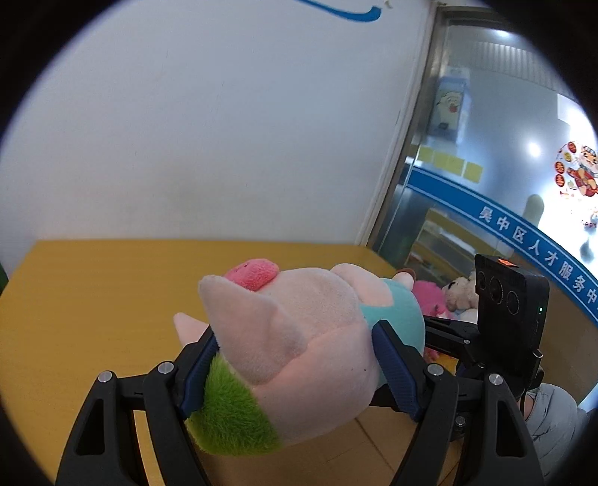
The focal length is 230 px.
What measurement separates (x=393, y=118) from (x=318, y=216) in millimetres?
520

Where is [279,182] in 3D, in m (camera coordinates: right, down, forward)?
(-0.067, -0.245, 0.714)

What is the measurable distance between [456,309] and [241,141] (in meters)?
0.83

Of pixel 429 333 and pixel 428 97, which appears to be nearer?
pixel 429 333

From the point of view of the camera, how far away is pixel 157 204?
57.5 centimetres

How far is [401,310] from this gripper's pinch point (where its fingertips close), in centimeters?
6.6

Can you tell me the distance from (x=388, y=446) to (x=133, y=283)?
1.983 ft

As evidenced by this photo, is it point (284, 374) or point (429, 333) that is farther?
point (429, 333)

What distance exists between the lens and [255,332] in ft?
0.29

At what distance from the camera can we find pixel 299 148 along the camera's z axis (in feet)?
2.22

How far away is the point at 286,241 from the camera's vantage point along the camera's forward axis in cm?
84.2

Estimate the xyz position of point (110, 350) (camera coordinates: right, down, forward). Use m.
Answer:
(-0.319, 0.154, 0.268)

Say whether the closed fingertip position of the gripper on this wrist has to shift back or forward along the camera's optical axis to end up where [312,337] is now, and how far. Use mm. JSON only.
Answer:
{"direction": "back", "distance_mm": 32}

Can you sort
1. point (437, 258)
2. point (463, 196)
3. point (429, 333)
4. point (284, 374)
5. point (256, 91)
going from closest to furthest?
point (284, 374), point (429, 333), point (256, 91), point (463, 196), point (437, 258)

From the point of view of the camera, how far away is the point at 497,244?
1.917 ft

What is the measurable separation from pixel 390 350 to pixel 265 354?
5.3 cm

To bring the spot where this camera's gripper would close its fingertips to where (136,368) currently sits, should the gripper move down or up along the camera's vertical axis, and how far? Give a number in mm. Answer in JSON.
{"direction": "down", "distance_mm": 140}

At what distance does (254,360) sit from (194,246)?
0.65 meters

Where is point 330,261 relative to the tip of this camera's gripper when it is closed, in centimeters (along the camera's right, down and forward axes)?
(11.4, -2.4, 70.1)

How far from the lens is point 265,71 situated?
50.0 cm

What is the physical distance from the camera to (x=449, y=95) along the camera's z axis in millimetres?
656

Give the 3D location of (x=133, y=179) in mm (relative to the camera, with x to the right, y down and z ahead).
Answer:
(-475, -226, 502)

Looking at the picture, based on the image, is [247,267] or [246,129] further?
[246,129]

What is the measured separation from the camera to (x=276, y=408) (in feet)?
0.27

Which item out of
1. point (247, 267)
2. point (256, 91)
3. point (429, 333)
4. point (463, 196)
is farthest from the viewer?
point (463, 196)

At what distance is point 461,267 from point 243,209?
2.679 feet

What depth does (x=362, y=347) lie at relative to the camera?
102 mm
